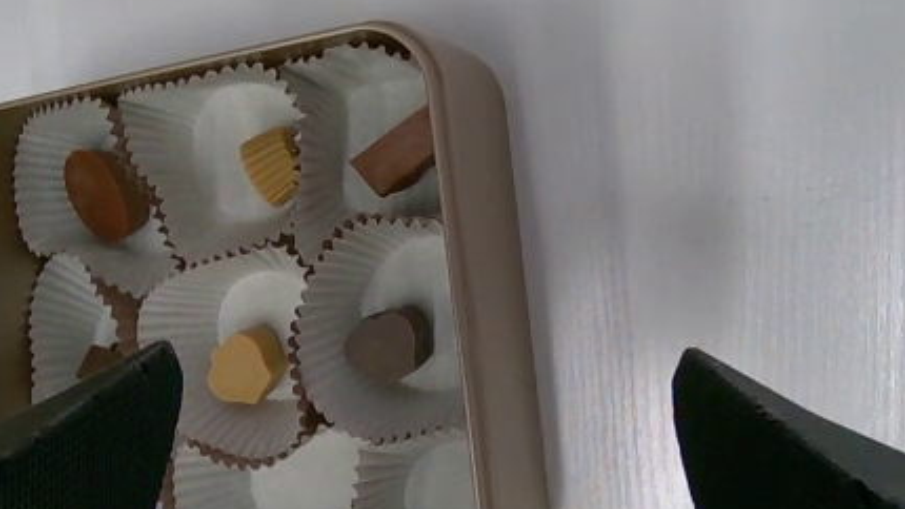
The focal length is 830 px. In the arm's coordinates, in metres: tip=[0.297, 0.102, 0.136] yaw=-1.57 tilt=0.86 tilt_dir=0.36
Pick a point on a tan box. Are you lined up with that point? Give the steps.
Tan box: at (487, 293)
Going straight down, the gripper lands at: (577, 296)
Error right in the image ≈ -0.017 m
Error up in the image ≈ 0.003 m
Image right, in the arm's axes = (cos(yaw), sin(yaw)) = (cos(-1.57), sin(-1.57)) = (0.001, -1.000)
Image up, in the arm's axes = (-sin(yaw), cos(yaw)) = (1.000, 0.001)
Move = error right × image right + error up × image up = -0.017 × (0.001, -1.000) + 0.003 × (1.000, 0.001) = (0.003, 0.017) m
New position = tip + move = (0.297, 0.102) + (0.003, 0.017) = (0.300, 0.119) m
Length of the move = √(0.003² + 0.017²) = 0.017 m
Lined up (within 0.02 m)? 0.017 < 0.02, so yes
